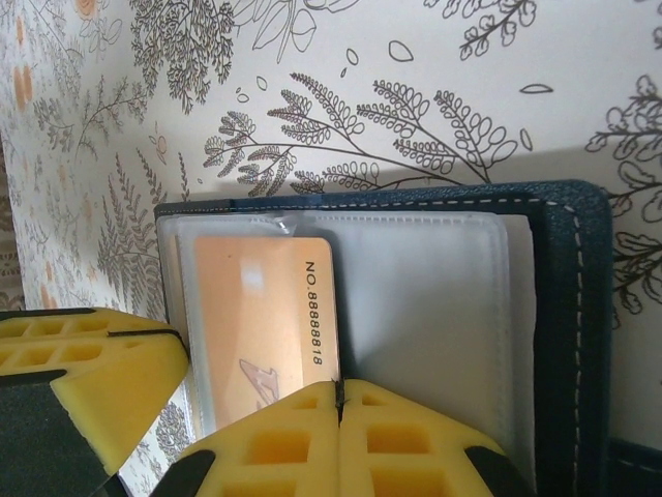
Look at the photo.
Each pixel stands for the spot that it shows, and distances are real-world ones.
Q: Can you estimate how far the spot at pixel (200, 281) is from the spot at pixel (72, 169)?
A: Around 19.8 cm.
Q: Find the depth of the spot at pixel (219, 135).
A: 13.4 cm from the camera.
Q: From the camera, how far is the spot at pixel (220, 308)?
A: Maybe 12.4 cm.
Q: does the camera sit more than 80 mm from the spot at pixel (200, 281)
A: yes
